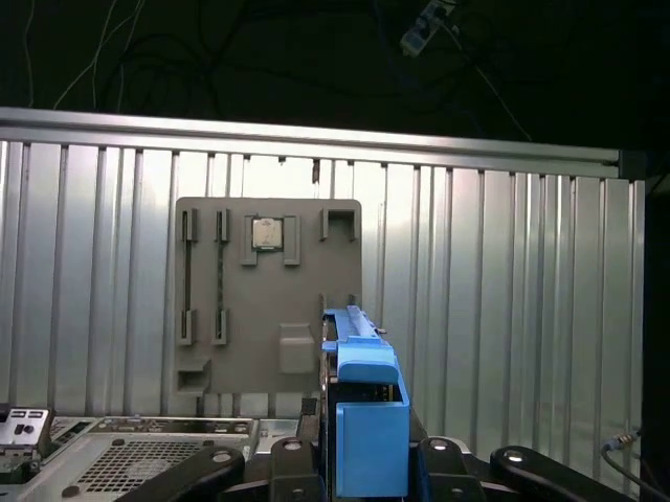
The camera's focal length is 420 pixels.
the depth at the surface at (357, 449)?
11.0 centimeters

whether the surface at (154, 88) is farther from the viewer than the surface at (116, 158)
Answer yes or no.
Yes

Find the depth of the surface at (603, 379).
50.8 centimeters

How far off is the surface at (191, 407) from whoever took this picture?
45.9 centimeters

